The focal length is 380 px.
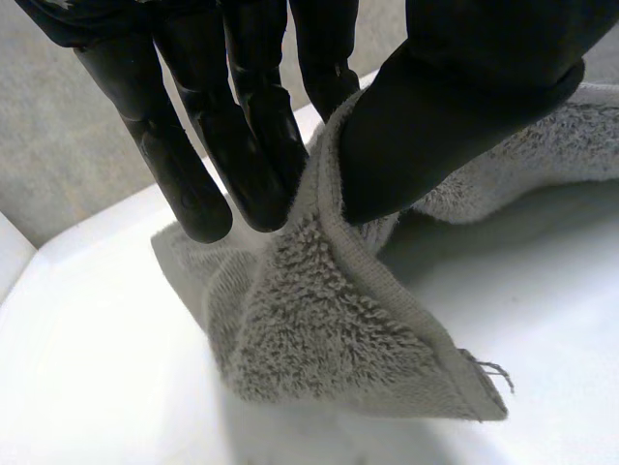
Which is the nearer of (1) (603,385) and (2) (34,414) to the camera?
(1) (603,385)

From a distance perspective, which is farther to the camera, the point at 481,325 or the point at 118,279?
the point at 118,279

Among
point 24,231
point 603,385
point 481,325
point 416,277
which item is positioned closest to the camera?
point 603,385

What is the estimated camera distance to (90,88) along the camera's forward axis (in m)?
0.567

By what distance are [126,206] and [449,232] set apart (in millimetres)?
524

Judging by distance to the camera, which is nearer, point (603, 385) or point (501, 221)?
point (603, 385)

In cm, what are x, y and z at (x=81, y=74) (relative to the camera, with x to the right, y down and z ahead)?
(-33.9, -23.9, 55.7)

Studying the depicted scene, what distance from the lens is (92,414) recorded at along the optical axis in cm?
23.2

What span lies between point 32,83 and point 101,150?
12.2 cm

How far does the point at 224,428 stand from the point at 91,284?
0.297 meters

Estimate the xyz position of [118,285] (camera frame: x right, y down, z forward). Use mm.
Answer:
(-190, 49, 374)

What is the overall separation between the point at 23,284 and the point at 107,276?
0.622ft

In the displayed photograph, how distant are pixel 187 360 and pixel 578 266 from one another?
223mm

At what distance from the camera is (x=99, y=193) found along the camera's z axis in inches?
24.67

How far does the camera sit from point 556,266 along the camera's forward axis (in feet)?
0.608

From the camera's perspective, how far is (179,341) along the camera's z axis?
25.7cm

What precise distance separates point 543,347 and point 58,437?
0.881 feet

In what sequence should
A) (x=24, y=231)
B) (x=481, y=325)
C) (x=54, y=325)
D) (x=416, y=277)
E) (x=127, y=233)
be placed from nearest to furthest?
(x=481, y=325) → (x=416, y=277) → (x=54, y=325) → (x=127, y=233) → (x=24, y=231)

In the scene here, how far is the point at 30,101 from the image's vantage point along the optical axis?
0.549 meters

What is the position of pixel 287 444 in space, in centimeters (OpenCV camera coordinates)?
(-1.0, 9.0, 16.4)

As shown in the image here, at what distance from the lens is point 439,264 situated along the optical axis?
0.714 ft

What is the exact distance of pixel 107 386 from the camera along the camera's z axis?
0.248m

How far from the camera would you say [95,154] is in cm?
60.3
